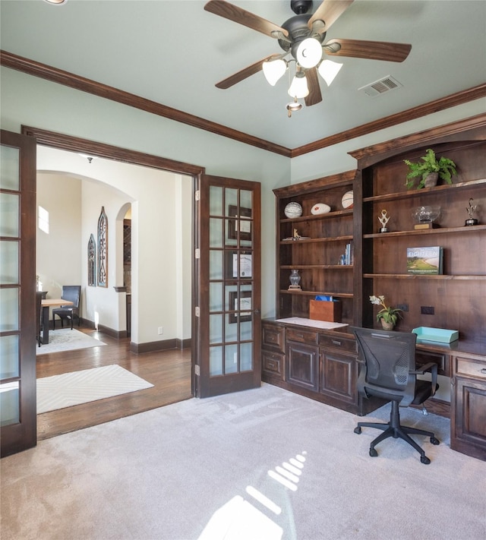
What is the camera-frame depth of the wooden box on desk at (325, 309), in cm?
400.6
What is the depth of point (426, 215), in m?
3.184
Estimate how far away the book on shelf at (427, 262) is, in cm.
321.1
